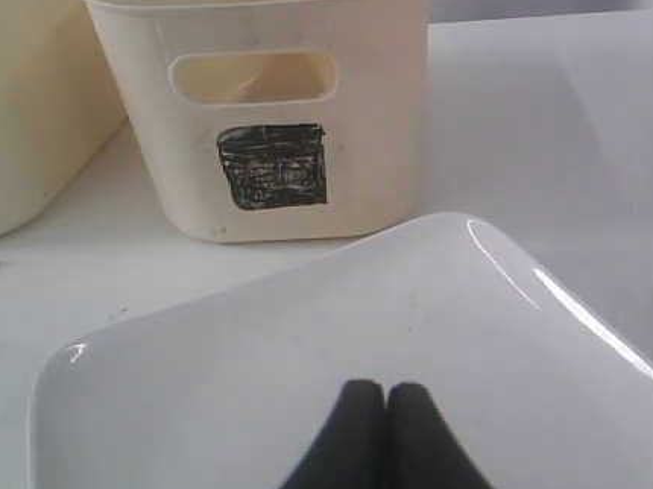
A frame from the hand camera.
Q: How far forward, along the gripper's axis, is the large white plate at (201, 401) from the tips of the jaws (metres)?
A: 0.183
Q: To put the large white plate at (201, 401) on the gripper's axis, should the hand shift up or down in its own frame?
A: down
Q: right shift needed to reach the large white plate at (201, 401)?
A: no
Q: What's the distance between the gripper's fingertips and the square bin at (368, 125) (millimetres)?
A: 259
